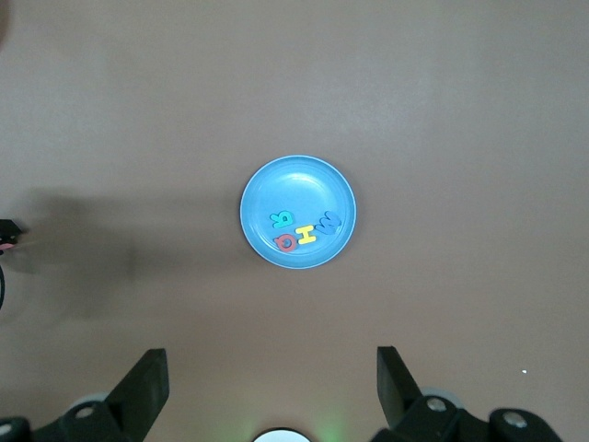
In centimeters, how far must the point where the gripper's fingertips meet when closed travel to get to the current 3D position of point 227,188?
48.9

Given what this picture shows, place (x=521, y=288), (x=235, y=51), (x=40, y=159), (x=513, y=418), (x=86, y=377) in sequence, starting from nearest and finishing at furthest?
(x=513, y=418) < (x=235, y=51) < (x=40, y=159) < (x=521, y=288) < (x=86, y=377)

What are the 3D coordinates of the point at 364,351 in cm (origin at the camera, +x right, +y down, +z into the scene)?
(13.2, 24.9, 68.6)

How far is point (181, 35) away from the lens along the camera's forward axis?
576mm

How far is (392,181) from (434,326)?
29.0 centimetres

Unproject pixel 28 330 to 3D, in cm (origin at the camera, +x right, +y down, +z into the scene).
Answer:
(-51.9, 20.9, 68.4)

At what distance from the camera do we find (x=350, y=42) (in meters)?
0.576

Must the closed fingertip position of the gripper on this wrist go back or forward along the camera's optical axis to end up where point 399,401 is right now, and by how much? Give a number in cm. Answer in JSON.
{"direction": "back", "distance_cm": 4.9}

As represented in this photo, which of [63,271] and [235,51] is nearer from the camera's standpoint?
[235,51]

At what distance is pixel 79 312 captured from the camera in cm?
67.6

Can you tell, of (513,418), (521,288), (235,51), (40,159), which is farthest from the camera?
(521,288)

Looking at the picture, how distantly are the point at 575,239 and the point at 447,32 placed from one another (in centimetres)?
43.2

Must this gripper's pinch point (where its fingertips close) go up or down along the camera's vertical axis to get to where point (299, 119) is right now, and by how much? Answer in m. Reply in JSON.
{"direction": "up", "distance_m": 0.234}

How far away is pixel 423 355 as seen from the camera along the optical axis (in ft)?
2.252

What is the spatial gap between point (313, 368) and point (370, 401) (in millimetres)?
136

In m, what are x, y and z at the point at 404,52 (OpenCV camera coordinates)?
(0.177, -0.278, 0.578)

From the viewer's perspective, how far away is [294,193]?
0.619 metres

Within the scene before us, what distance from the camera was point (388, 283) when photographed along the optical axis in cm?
65.8

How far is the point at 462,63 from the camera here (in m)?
0.580

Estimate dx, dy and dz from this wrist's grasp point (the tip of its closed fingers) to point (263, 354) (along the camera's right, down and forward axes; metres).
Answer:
(-0.053, 0.198, 0.526)

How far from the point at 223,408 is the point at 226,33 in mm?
698

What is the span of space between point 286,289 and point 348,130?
1.004ft

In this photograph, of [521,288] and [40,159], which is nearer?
[40,159]

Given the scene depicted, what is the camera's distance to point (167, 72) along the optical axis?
1.927ft

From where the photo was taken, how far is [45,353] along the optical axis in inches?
27.34

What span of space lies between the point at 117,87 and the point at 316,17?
0.349 m
